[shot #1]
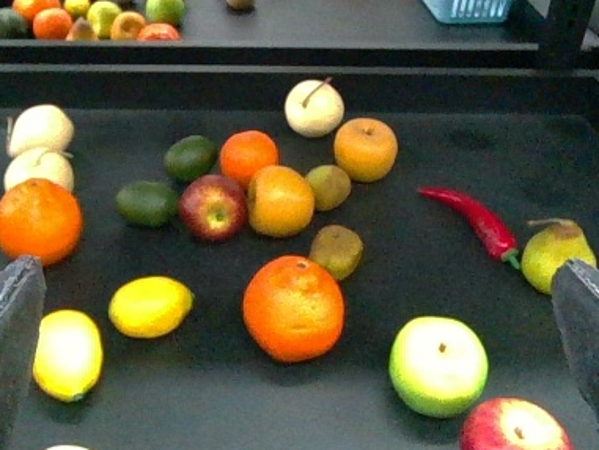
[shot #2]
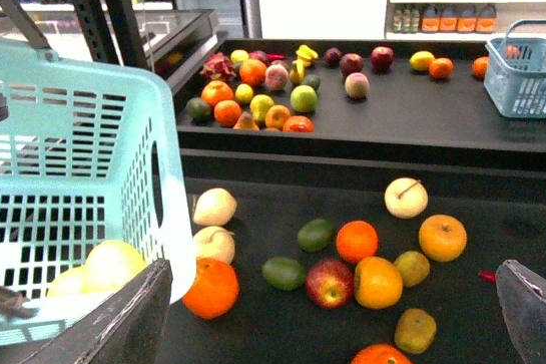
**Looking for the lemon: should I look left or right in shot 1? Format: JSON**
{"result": "left"}

